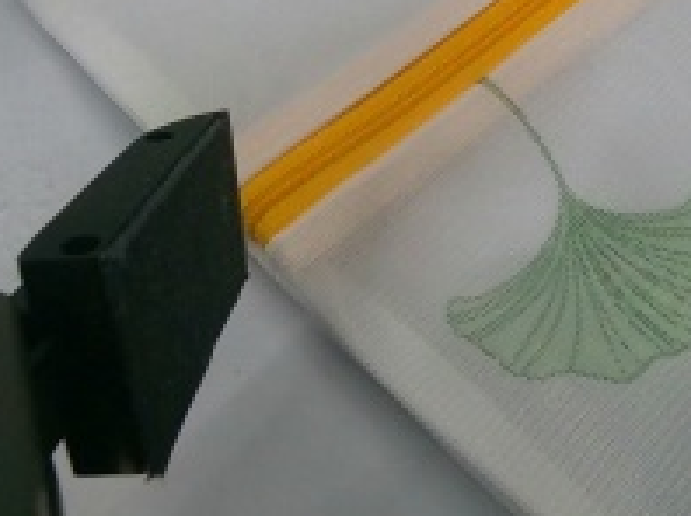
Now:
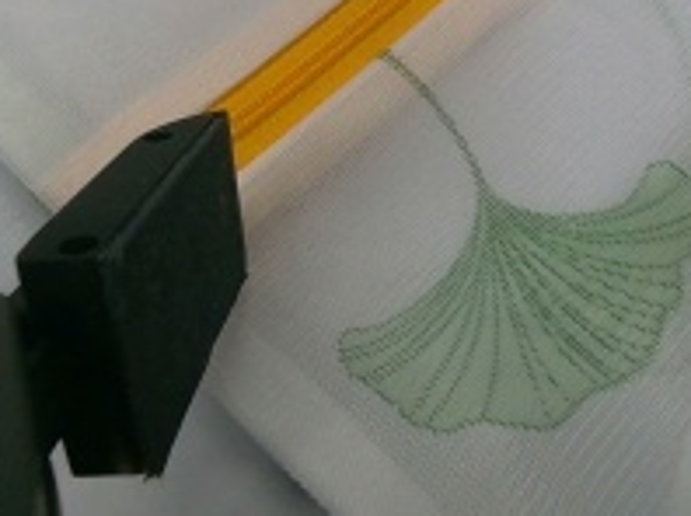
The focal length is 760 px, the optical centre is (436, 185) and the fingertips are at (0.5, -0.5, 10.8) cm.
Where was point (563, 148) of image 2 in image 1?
[632, 158]
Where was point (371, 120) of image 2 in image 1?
[471, 132]
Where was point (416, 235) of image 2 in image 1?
[509, 226]
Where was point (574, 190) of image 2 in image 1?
[641, 193]
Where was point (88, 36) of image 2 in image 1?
[231, 57]
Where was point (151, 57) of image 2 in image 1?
[284, 76]
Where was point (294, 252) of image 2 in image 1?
[407, 237]
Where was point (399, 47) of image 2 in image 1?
[495, 74]
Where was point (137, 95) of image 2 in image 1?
[274, 106]
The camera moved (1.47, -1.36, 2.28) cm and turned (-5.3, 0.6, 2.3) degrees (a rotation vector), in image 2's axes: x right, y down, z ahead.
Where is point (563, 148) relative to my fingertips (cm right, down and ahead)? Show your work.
Same point in image 1: (632, 158)
Lens distortion: small
With the camera's turn undone = (632, 158) rotated by (5.3, -0.6, -2.3) degrees = (622, 80)
Shift in y = 80 - 148 = -68 px
Pixels from centre = 80 - 185 = -105 px
Depth = (focal length · move down - pixels from centre · move ahead) / shift = (760 · (-1.36) - (-105) · 2.28) / (-68) = (-1033.6 - (-239.4)) / (-68) = -794.2 / (-68) = 11.7 cm
Right of the camera = (x - centre x) · depth / focal length = (563 - 436) · 11.7 / 760 = 2.0 cm
Down from the camera = (y - centre y) · depth / focal length = (148 - 185) · 11.7 / 760 = -0.6 cm
Offset = (right, down, depth) - fingertips = (2.0, -0.6, 11.7) - (0.5, -0.5, 10.8) = (1.5, -0.1, 0.9) cm
If I closed now, would that point be between the fingertips? maybe
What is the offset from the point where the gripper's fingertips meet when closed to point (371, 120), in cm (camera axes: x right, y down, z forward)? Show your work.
Same point in image 1: (471, 132)
Lens distortion: small
With the camera's turn undone = (471, 132) rotated by (5.3, -0.6, -2.3) degrees = (460, 60)
Shift in x = 460 - 371 = 89 px
Pixels from centre = 460 - 436 = 24 px
Depth = (focal length · move right - pixels from centre · move ahead) / shift = (760 · 1.47 - 24 · 2.28) / 89 = (1117.2 - 54.72) / 89 = 1062.48 / 89 = 11.9 cm
Right of the camera = (x - centre x) · depth / focal length = (371 - 436) · 11.9 / 760 = -1.0 cm
Down from the camera = (y - centre y) · depth / focal length = (120 - 185) · 11.9 / 760 = -1.0 cm
Offset = (right, down, depth) - fingertips = (-1.0, -1.0, 11.9) - (0.5, -0.5, 10.8) = (-1.5, -0.5, 1.1) cm
If I closed now, would that point be between the fingertips? maybe
